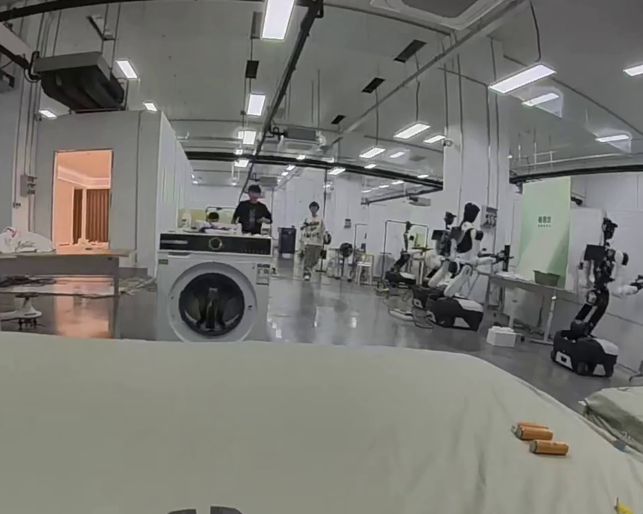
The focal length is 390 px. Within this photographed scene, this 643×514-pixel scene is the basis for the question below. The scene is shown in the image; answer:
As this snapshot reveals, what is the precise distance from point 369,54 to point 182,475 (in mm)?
9292

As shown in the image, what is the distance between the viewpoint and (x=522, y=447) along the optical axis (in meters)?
0.546

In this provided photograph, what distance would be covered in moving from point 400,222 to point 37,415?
832.7cm

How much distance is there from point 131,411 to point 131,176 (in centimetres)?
670.8

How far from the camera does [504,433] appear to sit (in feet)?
1.951

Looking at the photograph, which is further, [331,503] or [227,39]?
[227,39]

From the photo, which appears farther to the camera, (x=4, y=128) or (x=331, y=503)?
(x=4, y=128)

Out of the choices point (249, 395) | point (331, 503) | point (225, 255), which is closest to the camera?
point (331, 503)

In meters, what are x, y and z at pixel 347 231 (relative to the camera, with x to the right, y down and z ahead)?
(0.563, -0.537, 8.419)

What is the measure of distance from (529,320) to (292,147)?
5879mm

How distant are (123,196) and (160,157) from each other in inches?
38.73

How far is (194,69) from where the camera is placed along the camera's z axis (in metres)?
8.432

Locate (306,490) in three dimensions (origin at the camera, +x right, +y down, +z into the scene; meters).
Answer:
(-0.006, 0.252, 0.378)

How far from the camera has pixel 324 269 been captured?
827.7cm

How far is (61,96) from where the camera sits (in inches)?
197.62

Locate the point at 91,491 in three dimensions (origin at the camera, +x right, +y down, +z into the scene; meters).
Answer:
(-0.226, 0.236, 0.296)

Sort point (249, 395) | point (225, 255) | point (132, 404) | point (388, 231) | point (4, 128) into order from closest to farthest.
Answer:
point (132, 404)
point (249, 395)
point (225, 255)
point (4, 128)
point (388, 231)

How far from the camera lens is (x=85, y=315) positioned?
11.074 feet

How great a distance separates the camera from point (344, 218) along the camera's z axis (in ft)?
27.606

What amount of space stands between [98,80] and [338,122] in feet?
19.155

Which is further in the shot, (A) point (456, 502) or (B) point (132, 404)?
(B) point (132, 404)

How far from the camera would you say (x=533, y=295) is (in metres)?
5.487

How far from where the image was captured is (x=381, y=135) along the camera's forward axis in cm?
895.1
